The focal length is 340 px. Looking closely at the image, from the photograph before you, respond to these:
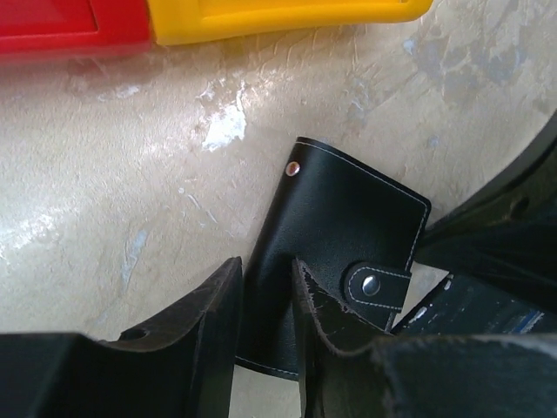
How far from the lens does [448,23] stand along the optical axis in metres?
0.191

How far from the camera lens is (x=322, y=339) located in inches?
2.71

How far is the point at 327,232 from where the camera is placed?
154 millimetres

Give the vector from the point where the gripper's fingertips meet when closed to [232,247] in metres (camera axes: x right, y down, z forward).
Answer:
(-0.016, -0.008, 0.009)

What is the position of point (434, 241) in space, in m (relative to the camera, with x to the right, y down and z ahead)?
(0.073, 0.014, 0.163)

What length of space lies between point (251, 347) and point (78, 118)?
121 millimetres

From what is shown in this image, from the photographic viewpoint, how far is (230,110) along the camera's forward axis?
0.154 m

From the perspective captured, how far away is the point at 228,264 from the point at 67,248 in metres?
0.066

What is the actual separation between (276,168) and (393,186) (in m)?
0.057

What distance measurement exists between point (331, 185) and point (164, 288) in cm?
8.7

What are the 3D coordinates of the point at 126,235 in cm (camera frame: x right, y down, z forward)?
(-6.7, 1.0, 14.3)

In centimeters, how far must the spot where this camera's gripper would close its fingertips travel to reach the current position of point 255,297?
1.4

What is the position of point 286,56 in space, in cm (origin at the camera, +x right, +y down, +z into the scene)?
(0.1, -7.4, 16.2)

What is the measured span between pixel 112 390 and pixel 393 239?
14.5 cm

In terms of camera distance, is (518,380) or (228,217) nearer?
(518,380)

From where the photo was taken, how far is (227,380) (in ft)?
0.353

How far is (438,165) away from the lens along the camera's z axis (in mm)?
194

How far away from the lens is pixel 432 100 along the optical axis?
19.0 centimetres

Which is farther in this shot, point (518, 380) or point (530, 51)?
point (530, 51)

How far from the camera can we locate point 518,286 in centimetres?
14.7

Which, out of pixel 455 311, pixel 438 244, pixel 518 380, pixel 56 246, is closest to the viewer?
pixel 518 380

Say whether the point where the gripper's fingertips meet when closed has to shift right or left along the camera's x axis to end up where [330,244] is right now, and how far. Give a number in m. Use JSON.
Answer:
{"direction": "right", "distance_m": 0.029}

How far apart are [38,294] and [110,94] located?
85mm

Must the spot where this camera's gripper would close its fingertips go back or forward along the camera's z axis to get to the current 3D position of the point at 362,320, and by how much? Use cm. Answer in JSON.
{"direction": "back", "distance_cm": 6.5}

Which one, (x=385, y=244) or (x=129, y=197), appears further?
(x=385, y=244)

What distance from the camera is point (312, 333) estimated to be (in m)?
0.076

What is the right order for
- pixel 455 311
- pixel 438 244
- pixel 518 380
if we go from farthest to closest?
pixel 455 311 → pixel 438 244 → pixel 518 380
